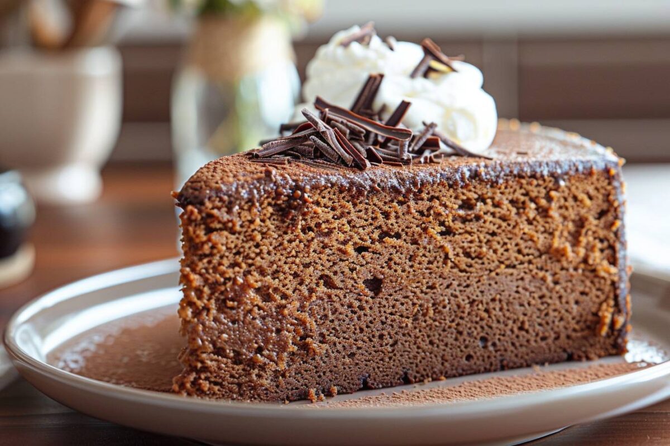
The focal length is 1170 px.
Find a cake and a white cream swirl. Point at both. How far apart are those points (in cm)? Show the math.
Cake: pixel (398, 257), depth ≈ 30.0 cm
White cream swirl: pixel (396, 86), depth ≈ 32.5 cm
Difference across the image ≈ 4.7 cm
Depth difference = 32.5 - 30.0 = 2.5 cm
Straight-line distance = √(difference across the image² + depth difference²) = √(4.7² + 2.5²) = 5.3 cm
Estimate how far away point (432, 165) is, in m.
0.301
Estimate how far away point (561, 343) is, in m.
0.320
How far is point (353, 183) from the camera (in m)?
0.290
